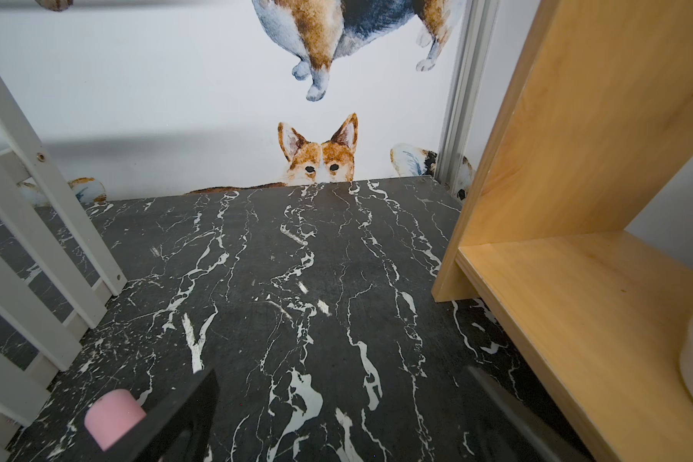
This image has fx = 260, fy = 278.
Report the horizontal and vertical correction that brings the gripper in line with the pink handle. 15.0 centimeters left, 8.4 centimeters down.
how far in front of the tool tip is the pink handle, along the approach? 3.9 centimeters.
